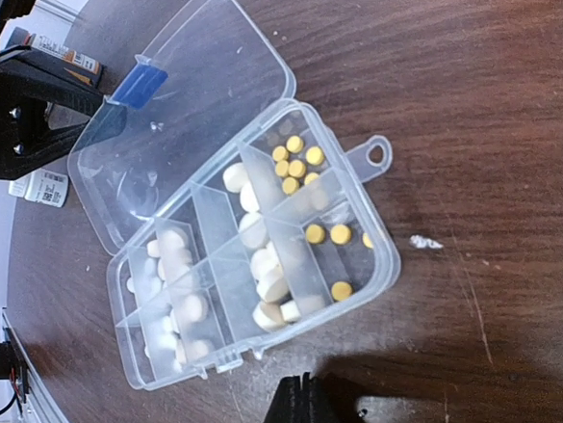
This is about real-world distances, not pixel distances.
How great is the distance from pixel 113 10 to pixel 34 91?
32.5cm

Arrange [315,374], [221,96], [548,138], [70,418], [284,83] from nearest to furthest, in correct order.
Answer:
[548,138] < [315,374] < [284,83] < [221,96] < [70,418]

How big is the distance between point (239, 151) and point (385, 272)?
6.0cm

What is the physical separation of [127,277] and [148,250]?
1.9 centimetres

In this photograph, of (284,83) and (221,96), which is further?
(221,96)

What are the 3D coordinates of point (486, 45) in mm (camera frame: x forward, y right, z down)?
(79, 63, -52)

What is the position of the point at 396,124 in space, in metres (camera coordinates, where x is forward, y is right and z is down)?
(0.094, 0.035, -0.027)

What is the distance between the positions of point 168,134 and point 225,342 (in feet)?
0.358

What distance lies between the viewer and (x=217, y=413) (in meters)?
0.115

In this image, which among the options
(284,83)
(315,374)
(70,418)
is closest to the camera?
(315,374)

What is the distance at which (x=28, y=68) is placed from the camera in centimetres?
12.5

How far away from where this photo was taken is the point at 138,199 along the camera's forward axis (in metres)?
0.161

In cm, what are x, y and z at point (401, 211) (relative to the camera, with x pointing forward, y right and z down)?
(8.9, 3.4, 0.0)

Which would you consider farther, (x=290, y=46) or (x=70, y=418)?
(x=70, y=418)

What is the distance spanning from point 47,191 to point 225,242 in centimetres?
24.7

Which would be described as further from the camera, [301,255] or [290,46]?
[290,46]

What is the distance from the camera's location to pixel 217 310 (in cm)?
11.4

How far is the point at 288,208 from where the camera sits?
0.310 ft

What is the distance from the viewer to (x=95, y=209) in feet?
0.513

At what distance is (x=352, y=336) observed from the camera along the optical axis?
0.090 m

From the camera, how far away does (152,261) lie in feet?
0.455

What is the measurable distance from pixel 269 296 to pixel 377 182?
4.7cm

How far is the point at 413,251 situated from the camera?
0.084m
